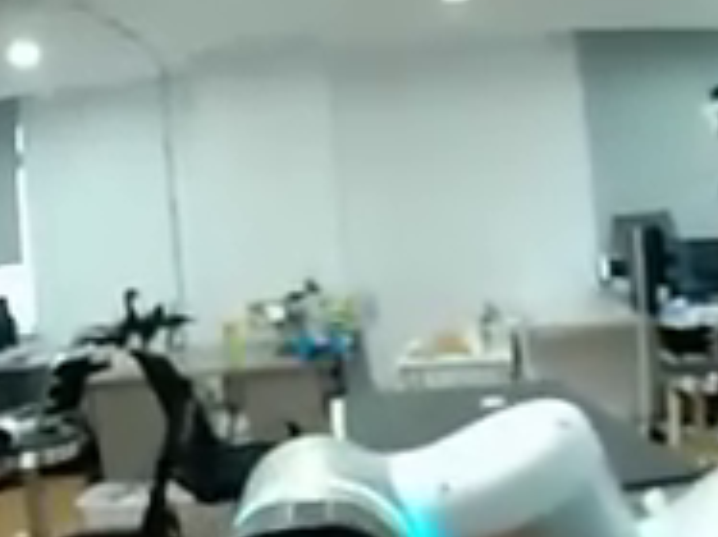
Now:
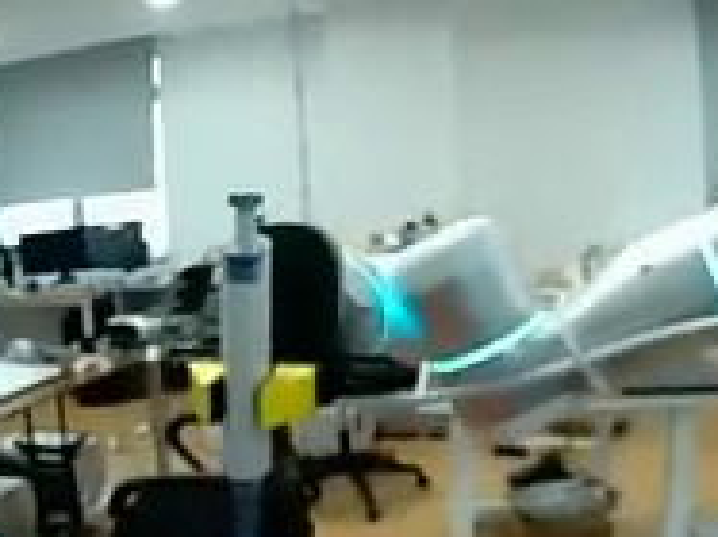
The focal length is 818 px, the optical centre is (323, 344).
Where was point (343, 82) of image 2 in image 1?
[215, 144]
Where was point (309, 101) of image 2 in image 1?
[179, 165]
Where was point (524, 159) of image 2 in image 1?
[406, 216]
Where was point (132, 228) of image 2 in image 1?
out of view
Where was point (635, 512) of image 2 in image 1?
out of view
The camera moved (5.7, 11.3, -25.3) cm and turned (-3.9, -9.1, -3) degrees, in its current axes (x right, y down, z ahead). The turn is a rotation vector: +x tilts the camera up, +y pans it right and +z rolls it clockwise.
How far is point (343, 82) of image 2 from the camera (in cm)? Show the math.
Match in image 1: (215, 144)
Lens distortion: too large to triangulate
Estimated depth ≈ 508.7 cm
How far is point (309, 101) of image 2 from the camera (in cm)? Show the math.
Match in image 1: (179, 165)
Lens distortion: too large to triangulate
Estimated depth ≈ 534.4 cm
